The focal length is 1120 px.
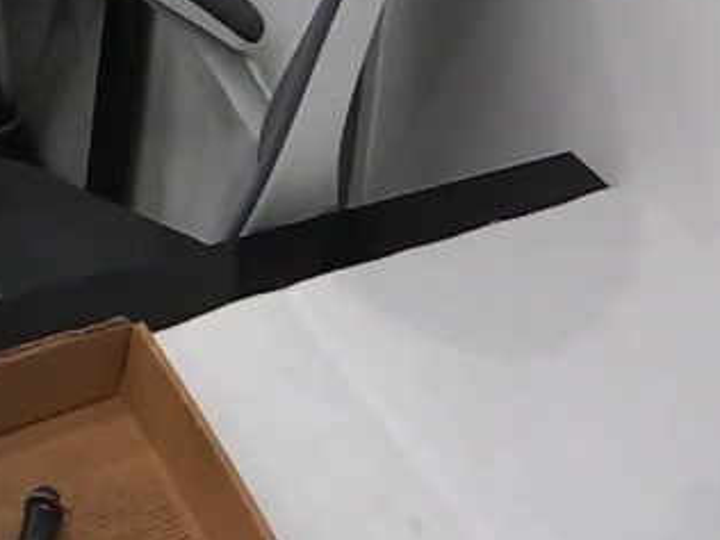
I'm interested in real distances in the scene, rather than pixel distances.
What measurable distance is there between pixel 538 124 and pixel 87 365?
48.2 cm

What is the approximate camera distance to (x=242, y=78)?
1.115m

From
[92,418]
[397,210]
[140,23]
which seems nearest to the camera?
[92,418]

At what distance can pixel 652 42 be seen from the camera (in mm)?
790

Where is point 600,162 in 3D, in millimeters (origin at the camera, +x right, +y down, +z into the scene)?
(176, -78, 849)

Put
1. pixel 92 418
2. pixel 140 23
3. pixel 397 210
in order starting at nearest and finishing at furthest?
pixel 92 418
pixel 397 210
pixel 140 23

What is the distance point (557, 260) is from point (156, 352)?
0.326 m

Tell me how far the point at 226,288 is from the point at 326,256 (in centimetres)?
7.8

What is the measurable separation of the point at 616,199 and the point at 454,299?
0.670 ft

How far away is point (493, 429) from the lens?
0.596 m

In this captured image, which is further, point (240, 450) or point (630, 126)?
point (630, 126)

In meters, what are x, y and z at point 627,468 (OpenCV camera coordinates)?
(0.139, 0.104, 0.597)

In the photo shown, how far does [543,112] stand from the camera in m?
0.888

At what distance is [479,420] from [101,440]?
20.2 centimetres

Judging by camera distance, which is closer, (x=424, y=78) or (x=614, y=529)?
(x=614, y=529)

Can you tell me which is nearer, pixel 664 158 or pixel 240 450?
pixel 240 450

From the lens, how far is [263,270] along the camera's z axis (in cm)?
67.2

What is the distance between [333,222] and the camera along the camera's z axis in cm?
73.1

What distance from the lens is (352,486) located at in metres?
0.538

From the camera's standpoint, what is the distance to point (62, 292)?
0.608 metres

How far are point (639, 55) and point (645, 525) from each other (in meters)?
0.364

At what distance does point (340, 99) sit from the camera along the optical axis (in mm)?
717

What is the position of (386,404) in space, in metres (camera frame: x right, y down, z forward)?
(0.014, 0.071, 0.594)
